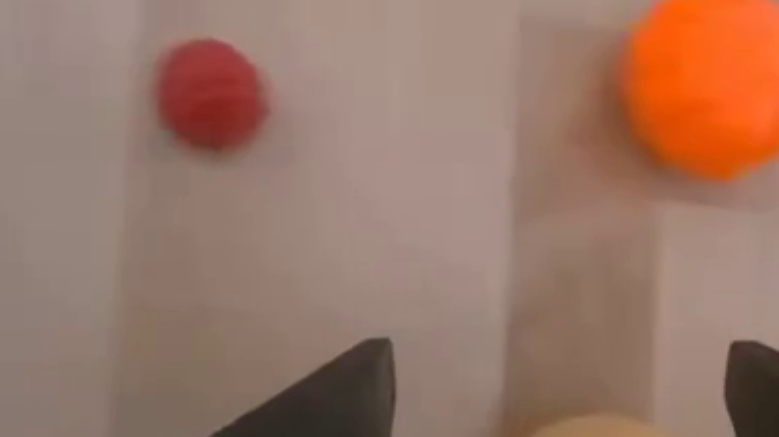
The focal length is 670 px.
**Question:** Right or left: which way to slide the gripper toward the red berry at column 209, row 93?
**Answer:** left

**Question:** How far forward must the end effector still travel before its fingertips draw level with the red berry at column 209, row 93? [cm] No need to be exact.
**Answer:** 4 cm

